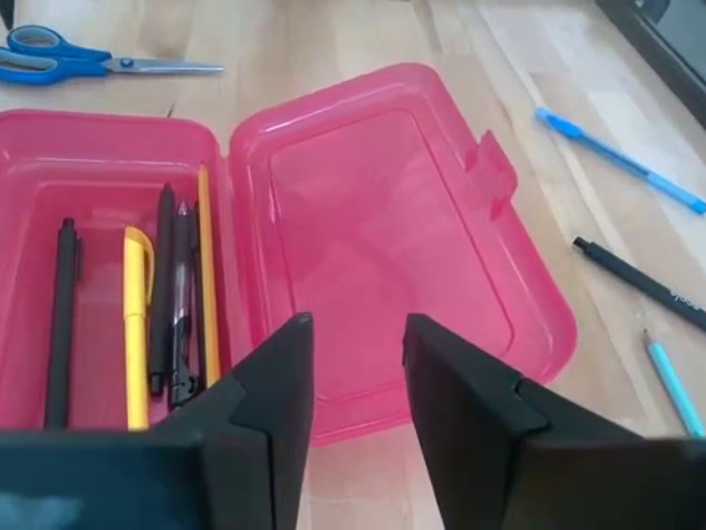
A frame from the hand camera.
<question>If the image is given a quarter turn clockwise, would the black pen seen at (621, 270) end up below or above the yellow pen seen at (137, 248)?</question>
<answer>below</answer>
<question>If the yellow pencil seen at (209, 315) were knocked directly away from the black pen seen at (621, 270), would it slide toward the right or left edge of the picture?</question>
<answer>left</answer>
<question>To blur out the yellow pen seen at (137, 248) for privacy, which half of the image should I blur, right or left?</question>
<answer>left</answer>
